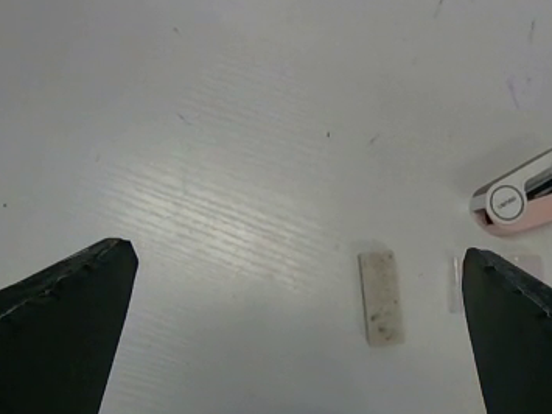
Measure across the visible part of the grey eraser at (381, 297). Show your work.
Real size ≈ 5.3 cm
Edges: (377, 253), (386, 344)
Size in pixels = √((386 - 377)² + (344 - 253)²) = 91 px
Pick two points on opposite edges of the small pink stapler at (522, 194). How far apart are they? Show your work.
Real size ≈ 3.7 cm
Edges: (509, 171), (540, 225)
Size in pixels = √((540 - 509)² + (225 - 171)²) = 62 px
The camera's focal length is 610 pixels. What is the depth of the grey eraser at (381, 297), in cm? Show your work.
Distance from the camera = focal length × real size / size in pixels = 610 × 5.3 / 91 = 35.5 cm
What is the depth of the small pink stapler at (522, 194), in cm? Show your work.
Distance from the camera = focal length × real size / size in pixels = 610 × 3.7 / 62 = 36.4 cm
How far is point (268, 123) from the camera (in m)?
0.38
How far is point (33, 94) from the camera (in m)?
0.37
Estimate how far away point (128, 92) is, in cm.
37.1
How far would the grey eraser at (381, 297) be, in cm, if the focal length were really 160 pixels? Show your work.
Distance from the camera = focal length × real size / size in pixels = 160 × 5.3 / 91 = 9.3 cm
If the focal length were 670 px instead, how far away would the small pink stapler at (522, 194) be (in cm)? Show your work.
Distance from the camera = focal length × real size / size in pixels = 670 × 3.7 / 62 = 40.0 cm
